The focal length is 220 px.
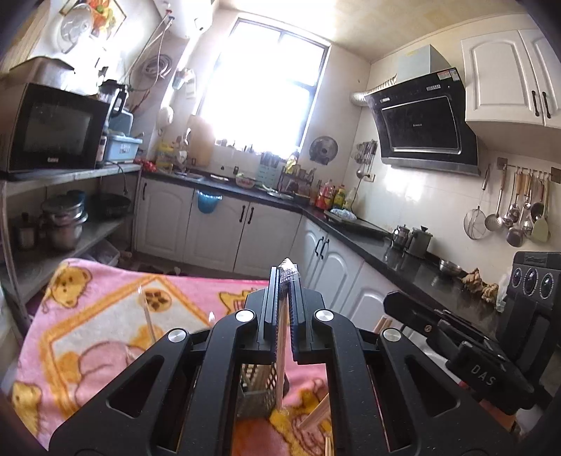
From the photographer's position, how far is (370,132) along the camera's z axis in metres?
1.905

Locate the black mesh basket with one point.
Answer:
[258,394]

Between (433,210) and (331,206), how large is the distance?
946mm

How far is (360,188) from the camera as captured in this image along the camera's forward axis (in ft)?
6.273

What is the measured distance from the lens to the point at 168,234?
1463 mm

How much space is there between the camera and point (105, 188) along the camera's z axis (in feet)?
4.075

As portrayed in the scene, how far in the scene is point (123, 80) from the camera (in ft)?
3.316

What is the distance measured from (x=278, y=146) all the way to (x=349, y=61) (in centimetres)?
141.8

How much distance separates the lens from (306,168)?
2.102 metres

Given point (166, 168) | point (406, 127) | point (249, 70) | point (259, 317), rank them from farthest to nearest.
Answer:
point (249, 70), point (166, 168), point (406, 127), point (259, 317)

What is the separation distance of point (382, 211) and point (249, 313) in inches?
67.65

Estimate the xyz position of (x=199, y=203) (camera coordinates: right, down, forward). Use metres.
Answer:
(-0.545, -0.138, 1.402)

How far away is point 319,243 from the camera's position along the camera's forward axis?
4.288 feet

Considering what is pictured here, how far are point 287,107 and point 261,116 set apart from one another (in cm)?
30.2

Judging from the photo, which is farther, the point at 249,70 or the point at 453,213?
the point at 249,70

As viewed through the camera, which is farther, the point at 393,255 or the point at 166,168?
the point at 166,168

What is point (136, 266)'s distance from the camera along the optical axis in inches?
53.67

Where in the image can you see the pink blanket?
[87, 315]

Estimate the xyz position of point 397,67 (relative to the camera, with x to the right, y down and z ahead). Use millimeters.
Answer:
(1187, -1585, 1516)
